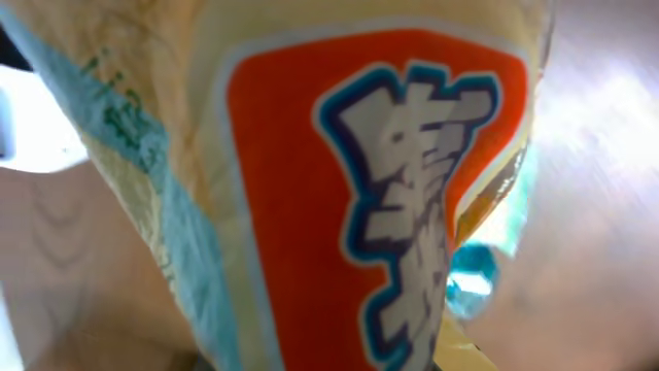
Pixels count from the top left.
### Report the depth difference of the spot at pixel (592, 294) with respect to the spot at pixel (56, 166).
About 5.6 centimeters.

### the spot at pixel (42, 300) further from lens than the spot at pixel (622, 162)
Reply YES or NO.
YES.

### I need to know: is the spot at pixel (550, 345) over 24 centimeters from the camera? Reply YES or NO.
YES.

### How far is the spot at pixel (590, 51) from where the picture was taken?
About 19.3 centimeters.

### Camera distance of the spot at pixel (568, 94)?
About 20.9 centimeters.

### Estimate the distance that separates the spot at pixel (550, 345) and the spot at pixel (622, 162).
About 24.0 centimeters.

